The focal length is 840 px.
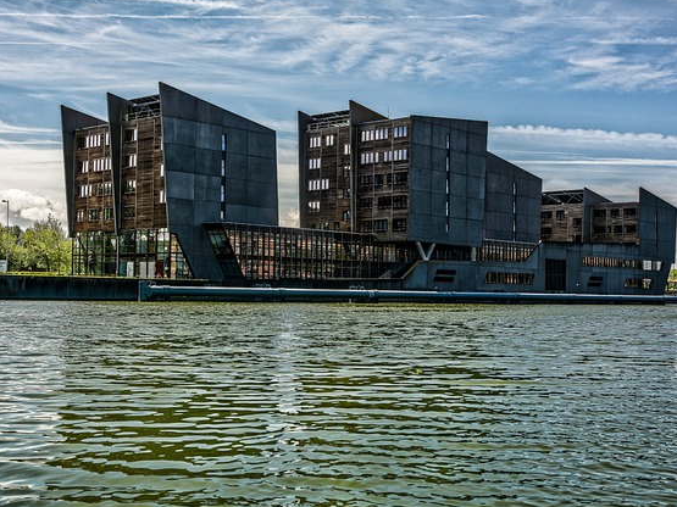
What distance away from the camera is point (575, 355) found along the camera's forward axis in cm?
2639

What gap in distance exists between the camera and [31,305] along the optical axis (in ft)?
222

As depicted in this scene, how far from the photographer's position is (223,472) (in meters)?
9.84

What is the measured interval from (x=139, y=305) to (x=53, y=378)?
55191 mm

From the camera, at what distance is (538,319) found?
5555 centimetres

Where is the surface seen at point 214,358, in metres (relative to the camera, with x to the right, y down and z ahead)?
(-3.50, 2.97, 23.64)

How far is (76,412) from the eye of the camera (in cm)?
1384

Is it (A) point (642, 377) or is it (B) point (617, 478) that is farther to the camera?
(A) point (642, 377)

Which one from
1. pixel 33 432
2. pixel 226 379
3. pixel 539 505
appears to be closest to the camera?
pixel 539 505

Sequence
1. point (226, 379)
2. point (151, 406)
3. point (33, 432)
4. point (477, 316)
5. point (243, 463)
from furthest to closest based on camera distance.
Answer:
point (477, 316) > point (226, 379) > point (151, 406) > point (33, 432) > point (243, 463)

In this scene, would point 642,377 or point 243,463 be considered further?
point 642,377

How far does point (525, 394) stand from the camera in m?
16.7

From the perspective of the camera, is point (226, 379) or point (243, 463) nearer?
point (243, 463)

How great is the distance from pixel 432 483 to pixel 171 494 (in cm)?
286

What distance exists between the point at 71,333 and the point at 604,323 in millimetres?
33552

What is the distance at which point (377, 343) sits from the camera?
31060 millimetres

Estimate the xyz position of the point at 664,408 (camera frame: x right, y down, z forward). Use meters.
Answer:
(5.86, 2.80, 15.03)

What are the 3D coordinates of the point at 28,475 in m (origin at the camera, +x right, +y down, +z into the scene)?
(-3.53, 2.54, 9.60)

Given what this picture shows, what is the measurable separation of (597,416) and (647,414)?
96cm

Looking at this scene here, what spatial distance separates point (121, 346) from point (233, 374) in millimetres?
8890

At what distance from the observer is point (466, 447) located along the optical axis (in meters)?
11.3

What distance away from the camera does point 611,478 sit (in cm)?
972

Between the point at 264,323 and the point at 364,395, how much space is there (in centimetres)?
2812
